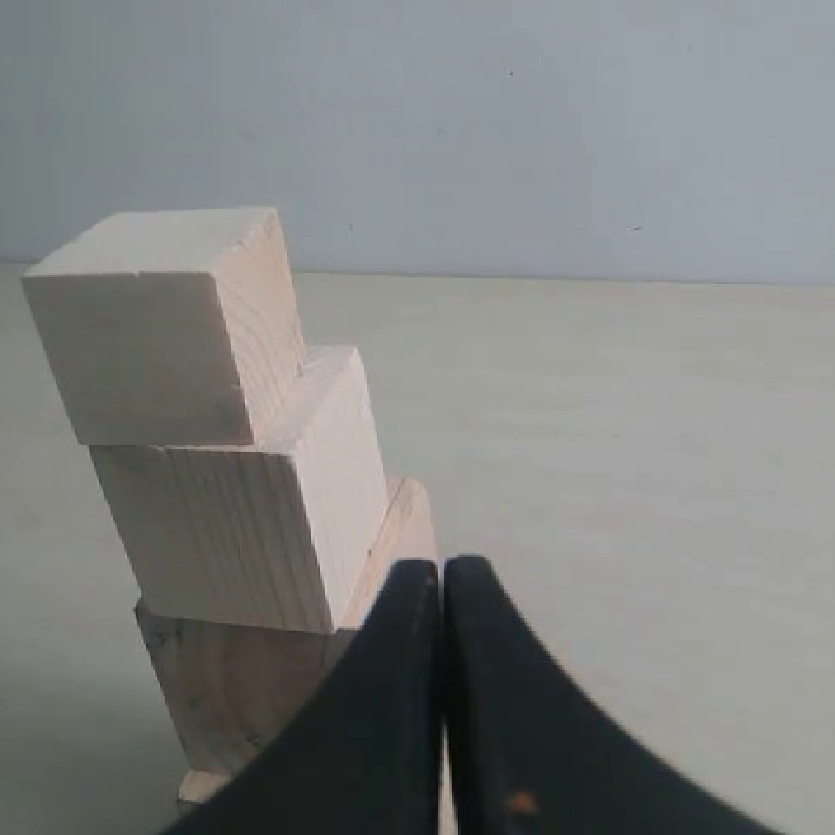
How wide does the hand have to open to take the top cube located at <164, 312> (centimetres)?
roughly 5.4 cm
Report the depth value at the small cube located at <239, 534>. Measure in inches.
About 7.3 in from the camera.
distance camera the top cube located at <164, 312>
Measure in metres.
Roughly 0.162 m from the viewpoint.
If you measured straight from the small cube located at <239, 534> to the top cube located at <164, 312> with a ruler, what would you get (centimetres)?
They're about 5.2 cm apart.
